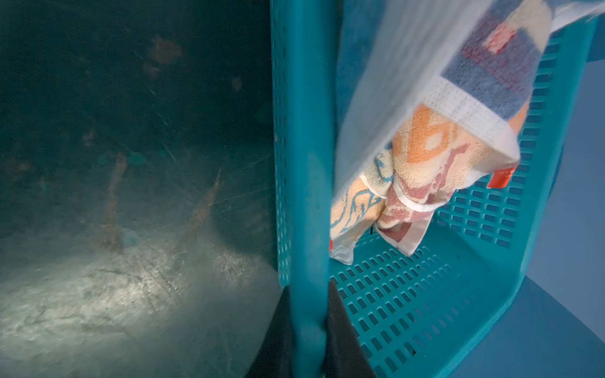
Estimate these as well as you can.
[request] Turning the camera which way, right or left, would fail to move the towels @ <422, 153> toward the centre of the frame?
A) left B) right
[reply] A
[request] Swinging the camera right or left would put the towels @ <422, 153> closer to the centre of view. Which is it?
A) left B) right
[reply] B
